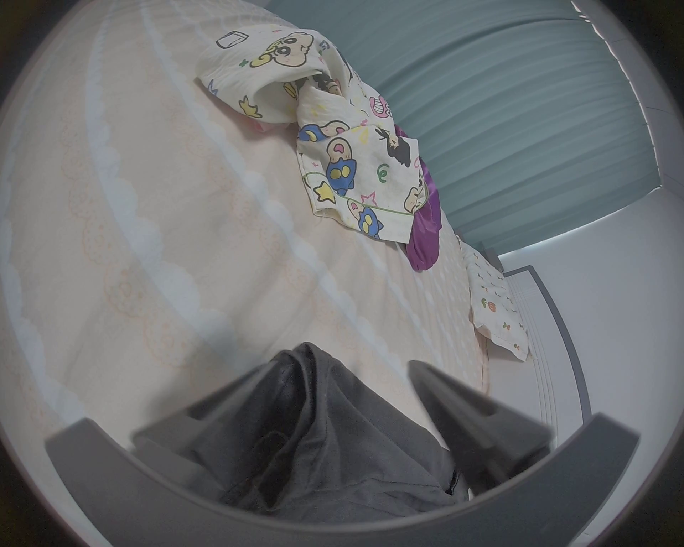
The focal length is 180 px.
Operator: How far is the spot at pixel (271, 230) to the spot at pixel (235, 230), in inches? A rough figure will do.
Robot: ~1 inch
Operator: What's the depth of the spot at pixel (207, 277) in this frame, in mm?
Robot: ~79 millimetres
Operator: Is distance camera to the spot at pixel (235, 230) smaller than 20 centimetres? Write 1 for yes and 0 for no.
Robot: 1
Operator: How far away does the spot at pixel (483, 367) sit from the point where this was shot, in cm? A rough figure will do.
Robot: ~66 centimetres
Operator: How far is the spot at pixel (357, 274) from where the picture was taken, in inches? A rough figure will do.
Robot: ~7 inches
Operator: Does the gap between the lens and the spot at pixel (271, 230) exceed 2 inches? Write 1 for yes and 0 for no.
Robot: 1
